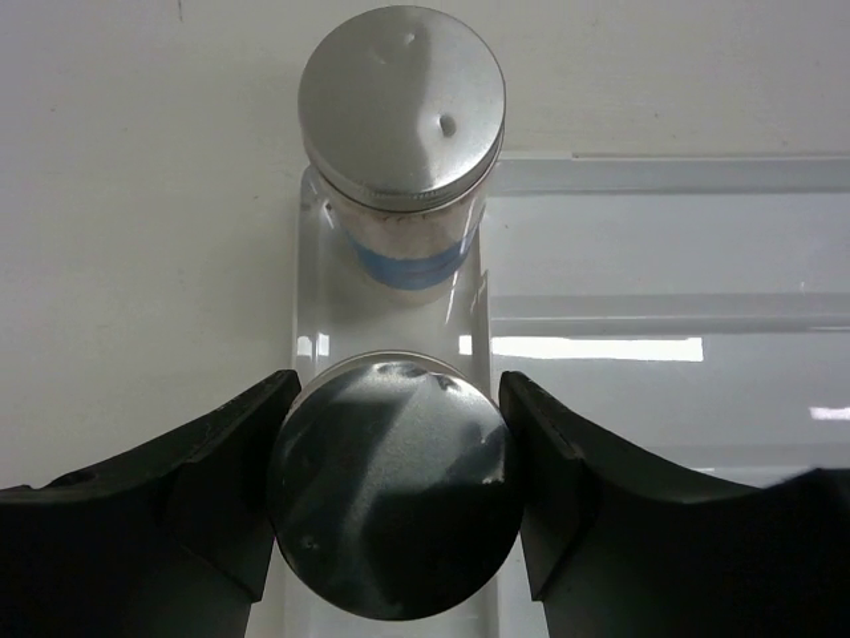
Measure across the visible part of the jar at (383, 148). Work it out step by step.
True span: about 5.4 cm
Endpoints: (306, 148), (500, 148)
Span in the image = 500 - 306 = 194 px
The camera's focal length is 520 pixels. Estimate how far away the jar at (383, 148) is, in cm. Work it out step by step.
Distance = focal length * true span / span in the image = 520 * 5.4 / 194 = 14.5 cm
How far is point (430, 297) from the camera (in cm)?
27.1
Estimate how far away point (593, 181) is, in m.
0.29
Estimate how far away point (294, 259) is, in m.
0.29
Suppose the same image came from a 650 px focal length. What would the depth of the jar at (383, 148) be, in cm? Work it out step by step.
Distance = focal length * true span / span in the image = 650 * 5.4 / 194 = 18.1 cm
